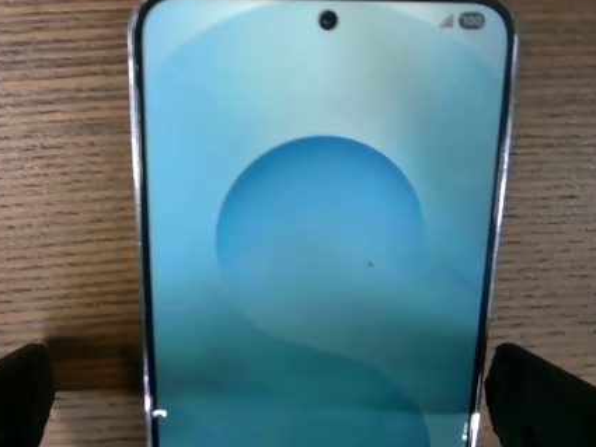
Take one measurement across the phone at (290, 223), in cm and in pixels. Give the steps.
Actual span: about 7.2 cm
Endpoints: (139, 223), (498, 223)
Apparent span = 498 - 139 = 359 px
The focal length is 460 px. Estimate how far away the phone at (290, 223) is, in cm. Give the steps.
Distance = focal length * actual span / apparent span = 460 * 7.2 / 359 = 9.2 cm
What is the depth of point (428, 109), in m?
0.086
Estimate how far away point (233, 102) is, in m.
0.085
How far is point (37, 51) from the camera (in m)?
0.089
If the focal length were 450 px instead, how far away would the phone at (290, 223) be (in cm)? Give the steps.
Distance = focal length * actual span / apparent span = 450 * 7.2 / 359 = 9.0 cm
